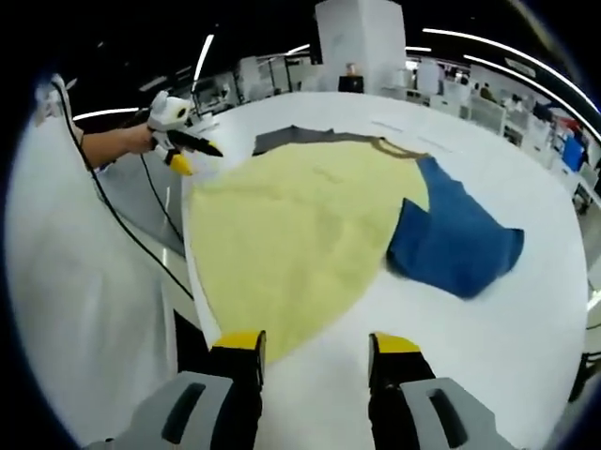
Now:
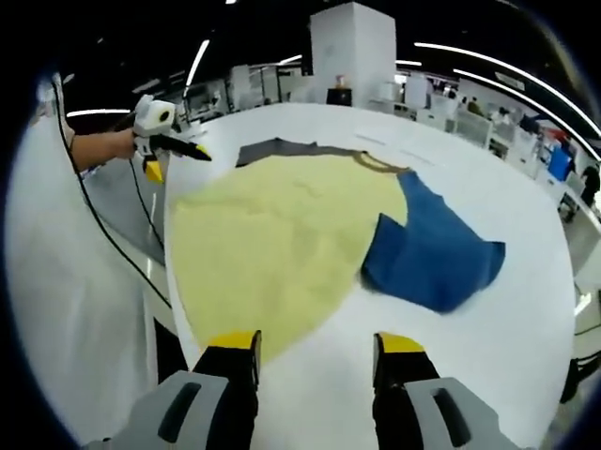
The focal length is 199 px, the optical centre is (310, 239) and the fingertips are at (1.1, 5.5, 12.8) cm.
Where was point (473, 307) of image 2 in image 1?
[494, 294]
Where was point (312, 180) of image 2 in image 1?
[331, 167]
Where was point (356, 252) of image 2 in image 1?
[380, 238]
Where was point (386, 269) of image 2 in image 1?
[411, 254]
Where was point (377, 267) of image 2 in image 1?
[403, 252]
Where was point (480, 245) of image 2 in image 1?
[500, 231]
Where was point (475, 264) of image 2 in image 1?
[496, 251]
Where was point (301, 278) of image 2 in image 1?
[326, 264]
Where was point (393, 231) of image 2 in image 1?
[417, 216]
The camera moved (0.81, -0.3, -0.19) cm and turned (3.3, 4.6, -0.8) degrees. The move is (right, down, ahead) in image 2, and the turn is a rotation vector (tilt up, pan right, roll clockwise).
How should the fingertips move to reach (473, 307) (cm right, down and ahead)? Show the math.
Same point in image 1: (494, 294)
Lens distortion: too large to triangulate
Depth by eye ≈ 14.4 cm
Right of the camera ≈ 16.7 cm
Down from the camera ≈ 6.9 cm
Offset = (right, down, depth) − fingertips = (16.7, 6.9, 14.4) − (1.1, 5.5, 12.8) = (15.6, 1.4, 1.6) cm
If I closed now, would that point be between the fingertips? no
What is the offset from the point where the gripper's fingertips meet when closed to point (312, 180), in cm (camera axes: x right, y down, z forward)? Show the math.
Same point in image 1: (331, 167)
Lens distortion: small
With the camera's turn undone = (331, 167) rotated by (-3.3, -4.6, 0.8) degrees = (316, 180)
Shift in x = 316 − 312 = 4 px, too small to triangulate
Depth by eye ≈ 33.2 cm
Right of the camera ≈ 0.3 cm
Down from the camera ≈ -10.2 cm
Offset = (right, down, depth) − fingertips = (0.3, -10.2, 33.2) − (1.1, 5.5, 12.8) = (-0.8, -15.7, 20.4) cm
If I closed now, would that point be between the fingertips? no
